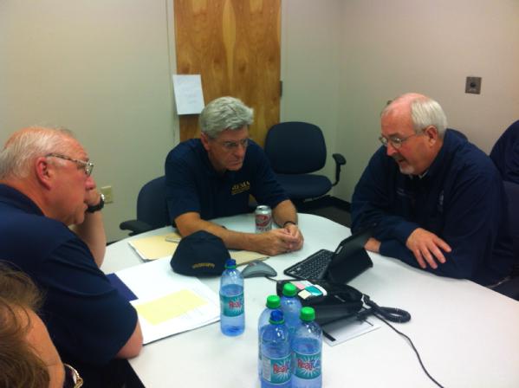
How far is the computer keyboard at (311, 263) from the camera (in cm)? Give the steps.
Endpoints: (289, 276), (333, 252)
True size ≈ 19.0 cm
Size in pixels = √((333 - 289)² + (276 - 252)²) = 50 px
Focal length ≈ 440 px
Depth = focal length × true size / size in pixels = 440 × 19.0 / 50 = 167.2 cm
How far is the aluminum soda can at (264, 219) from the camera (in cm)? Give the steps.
Endpoints: (262, 205), (264, 232)
True size ≈ 12.1 cm
Size in pixels = √((264 - 262)² + (232 - 205)²) = 27 px
Depth = focal length × true size / size in pixels = 440 × 12.1 / 27 = 197.2 cm
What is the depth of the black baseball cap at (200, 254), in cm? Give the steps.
Endpoints: (171, 258), (230, 258)
True size ≈ 21.3 cm
Size in pixels = 230 - 171 = 59 px
Depth = focal length × true size / size in pixels = 440 × 21.3 / 59 = 158.8 cm
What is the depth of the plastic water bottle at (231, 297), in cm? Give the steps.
Endpoints: (230, 258), (232, 336)
True size ≈ 22.4 cm
Size in pixels = √((232 - 230)² + (336 - 258)²) = 78 px
Depth = focal length × true size / size in pixels = 440 × 22.4 / 78 = 126.4 cm
